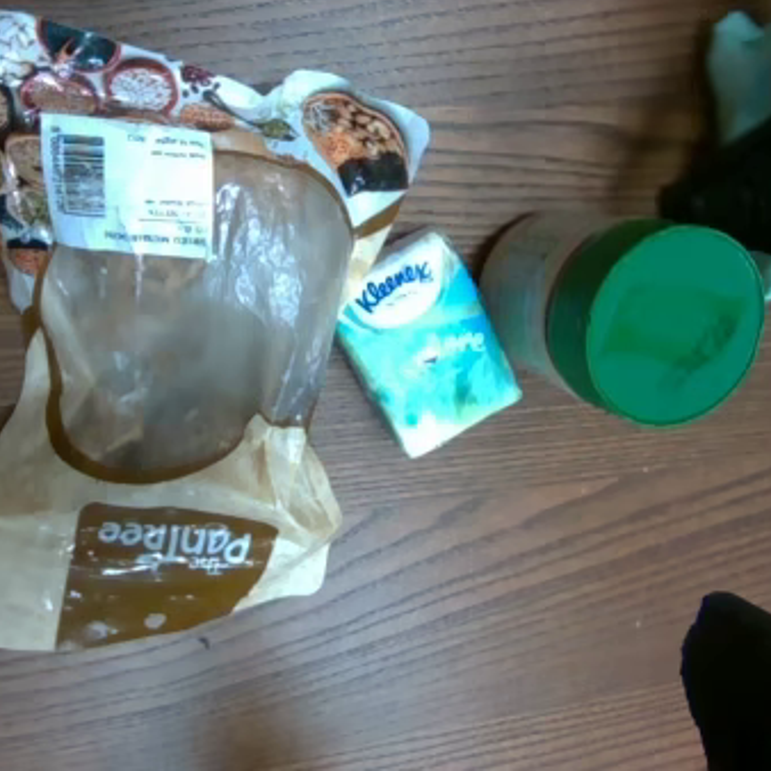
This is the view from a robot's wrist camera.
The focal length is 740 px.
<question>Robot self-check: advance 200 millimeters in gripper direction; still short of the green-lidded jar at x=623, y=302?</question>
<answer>No</answer>
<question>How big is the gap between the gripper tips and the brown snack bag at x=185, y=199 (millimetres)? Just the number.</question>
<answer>156</answer>
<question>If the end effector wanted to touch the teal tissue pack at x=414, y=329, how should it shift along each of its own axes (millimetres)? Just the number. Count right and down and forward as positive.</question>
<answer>(31, 38, 182)</answer>
